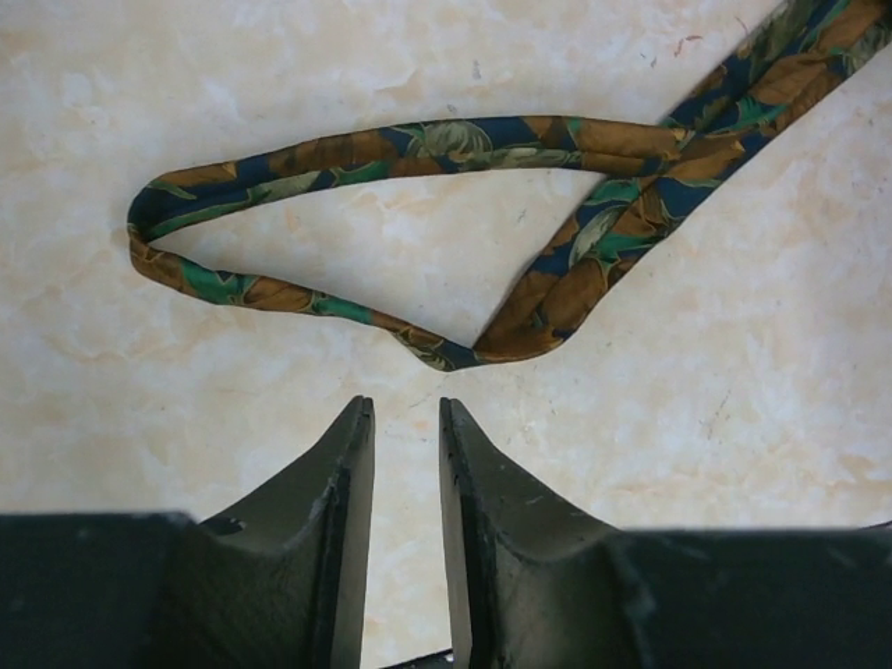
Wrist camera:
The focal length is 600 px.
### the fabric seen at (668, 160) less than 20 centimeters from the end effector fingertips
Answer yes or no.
No

